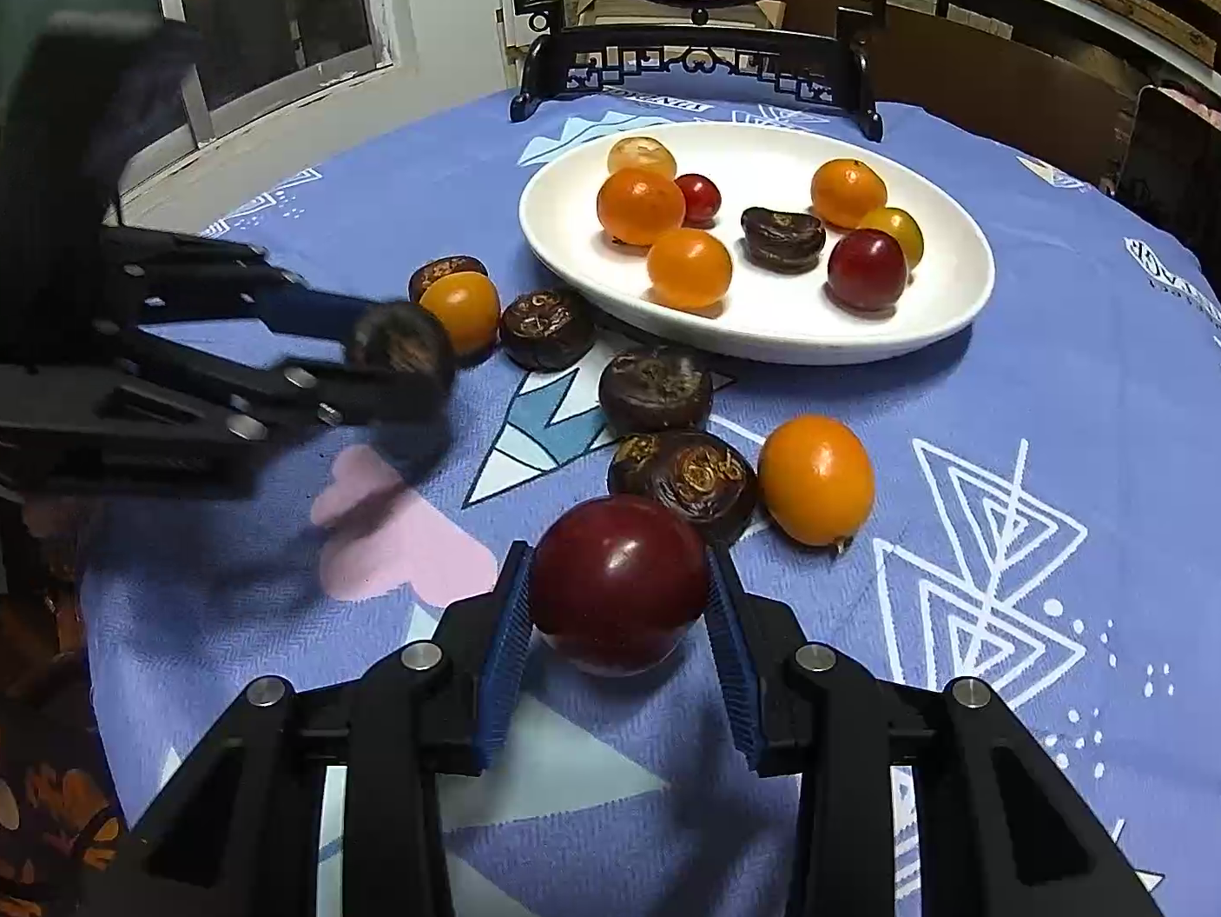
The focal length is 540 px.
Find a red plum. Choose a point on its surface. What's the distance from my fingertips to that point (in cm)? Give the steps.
Where the fingertips would meet: at (625, 568), depth ≈ 12.9 cm
Red plum: at (620, 594), depth ≈ 10.0 cm
Forward = object depth - fingertip depth = 10.0 - 12.9 = -2.9 cm
Right of the fingertips ≈ -0.1 cm
Down from the fingertips ≈ -0.3 cm
Distance = √(forward² + right² + down²) = √((-2.9)² + (-0.1)² + (-0.3)²) = 2.9 cm
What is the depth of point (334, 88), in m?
1.048
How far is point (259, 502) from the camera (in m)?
0.176
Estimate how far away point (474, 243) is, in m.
0.304
